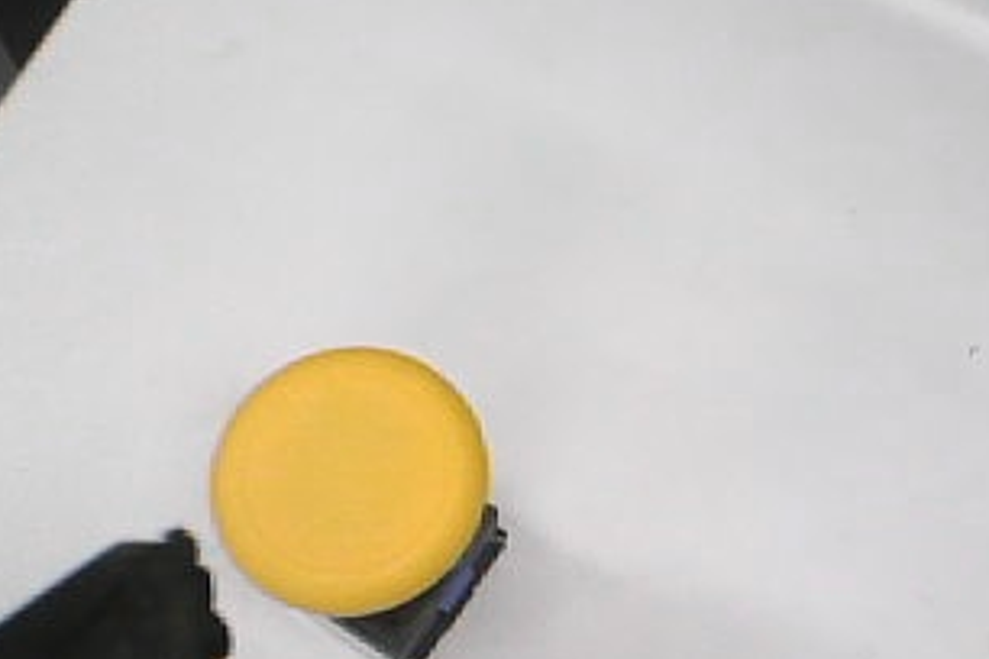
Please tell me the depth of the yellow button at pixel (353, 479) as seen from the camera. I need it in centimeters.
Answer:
About 22.2 centimeters
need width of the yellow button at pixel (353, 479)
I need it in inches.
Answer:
About 1.5 inches
